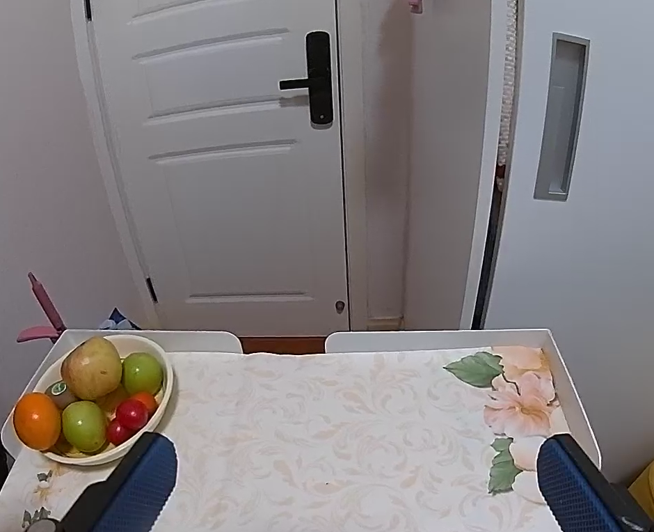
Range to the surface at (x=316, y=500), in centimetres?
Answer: 34.3 centimetres.
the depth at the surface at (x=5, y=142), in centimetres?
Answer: 82.7 centimetres.
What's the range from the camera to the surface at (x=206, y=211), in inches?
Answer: 54.1 inches.
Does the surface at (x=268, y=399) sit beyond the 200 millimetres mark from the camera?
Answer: Yep.
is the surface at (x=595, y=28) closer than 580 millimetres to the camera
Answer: Yep.
